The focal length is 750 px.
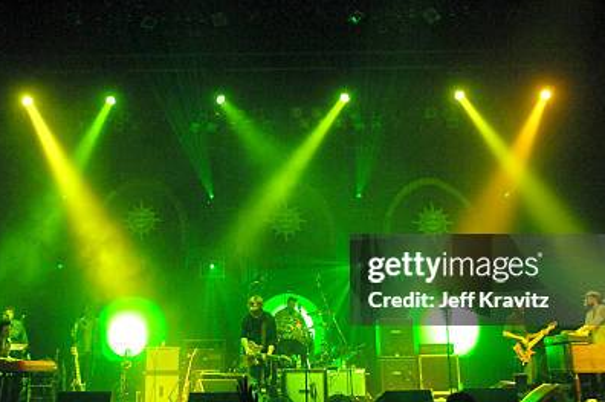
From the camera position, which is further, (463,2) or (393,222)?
(393,222)

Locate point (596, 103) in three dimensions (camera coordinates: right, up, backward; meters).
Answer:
(4.97, 1.66, -12.82)

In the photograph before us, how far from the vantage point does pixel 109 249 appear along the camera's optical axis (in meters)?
13.6

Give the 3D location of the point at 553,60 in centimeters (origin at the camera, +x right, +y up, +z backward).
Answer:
(377, 211, -1132)

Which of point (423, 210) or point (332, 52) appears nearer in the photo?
point (332, 52)

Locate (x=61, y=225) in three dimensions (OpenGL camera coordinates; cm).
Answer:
(-438, -45, -1339)

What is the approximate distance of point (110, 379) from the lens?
12.9 m

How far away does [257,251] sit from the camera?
1374 cm

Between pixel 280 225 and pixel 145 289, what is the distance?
273 cm

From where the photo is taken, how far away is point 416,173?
45.9 feet

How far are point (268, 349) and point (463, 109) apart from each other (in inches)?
227

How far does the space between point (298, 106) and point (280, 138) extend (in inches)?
35.6

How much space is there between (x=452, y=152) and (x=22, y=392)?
8.47 meters

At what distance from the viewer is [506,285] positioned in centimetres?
1157

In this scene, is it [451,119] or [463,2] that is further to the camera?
[451,119]

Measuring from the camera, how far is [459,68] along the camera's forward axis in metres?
11.6

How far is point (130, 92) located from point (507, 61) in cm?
620

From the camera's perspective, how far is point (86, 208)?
13567 millimetres

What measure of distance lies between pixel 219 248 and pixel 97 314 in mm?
2487

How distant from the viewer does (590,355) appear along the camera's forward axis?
9882 mm

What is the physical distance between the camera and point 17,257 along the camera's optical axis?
42.7ft
